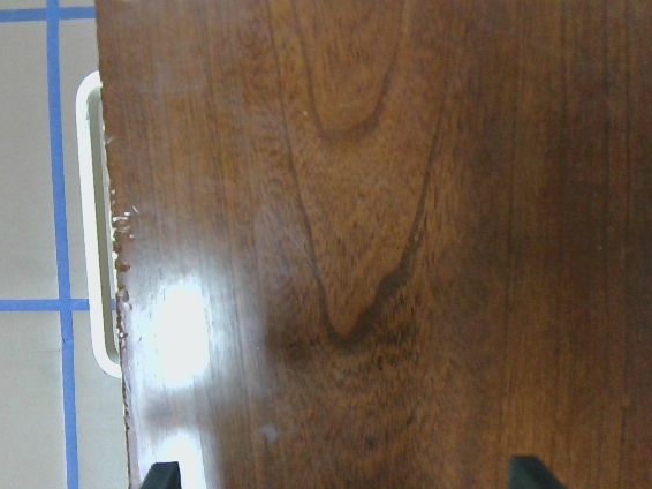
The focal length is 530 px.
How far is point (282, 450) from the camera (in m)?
0.238
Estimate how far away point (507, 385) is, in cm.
23.3
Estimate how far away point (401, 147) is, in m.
0.227
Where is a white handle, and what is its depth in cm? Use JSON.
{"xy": [90, 127], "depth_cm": 28.5}
